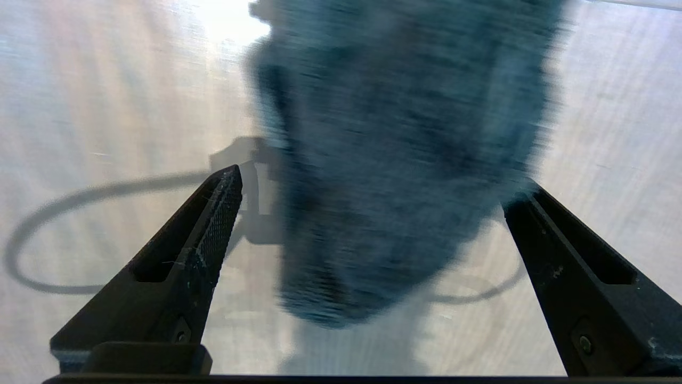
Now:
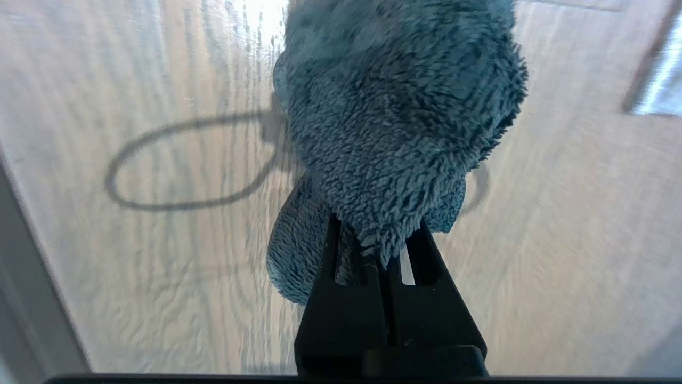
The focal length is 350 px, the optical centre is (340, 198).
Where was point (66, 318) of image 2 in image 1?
out of view
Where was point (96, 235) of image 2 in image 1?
out of view
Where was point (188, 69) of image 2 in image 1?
[97, 113]
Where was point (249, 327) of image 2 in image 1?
out of view
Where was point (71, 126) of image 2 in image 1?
out of view
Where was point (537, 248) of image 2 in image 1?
hidden
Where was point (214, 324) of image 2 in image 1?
out of view
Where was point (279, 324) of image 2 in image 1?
out of view
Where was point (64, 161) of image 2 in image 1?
out of view
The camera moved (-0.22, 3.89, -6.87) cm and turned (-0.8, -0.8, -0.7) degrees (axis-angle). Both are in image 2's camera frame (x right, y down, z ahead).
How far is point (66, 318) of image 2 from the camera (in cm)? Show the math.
Same point in image 1: out of view, so can't triangulate
Estimated depth ≈ 30.4 cm
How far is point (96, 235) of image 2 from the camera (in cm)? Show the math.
Same point in image 1: out of view, so can't triangulate
Estimated depth ≈ 25.9 cm
